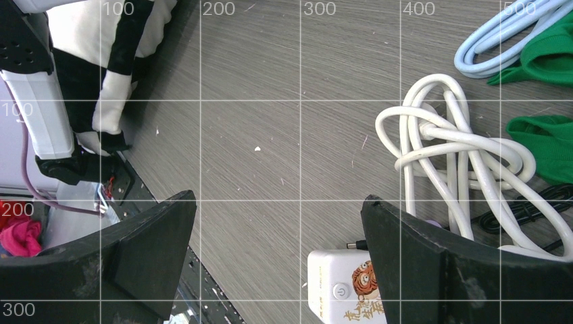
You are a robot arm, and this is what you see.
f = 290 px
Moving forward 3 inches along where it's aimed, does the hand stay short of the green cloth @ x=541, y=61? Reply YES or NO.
YES
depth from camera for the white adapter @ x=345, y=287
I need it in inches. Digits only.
8.9
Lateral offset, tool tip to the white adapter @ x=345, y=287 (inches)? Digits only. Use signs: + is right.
+2.0
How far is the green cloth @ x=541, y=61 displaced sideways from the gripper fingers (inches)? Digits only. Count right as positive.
+7.2
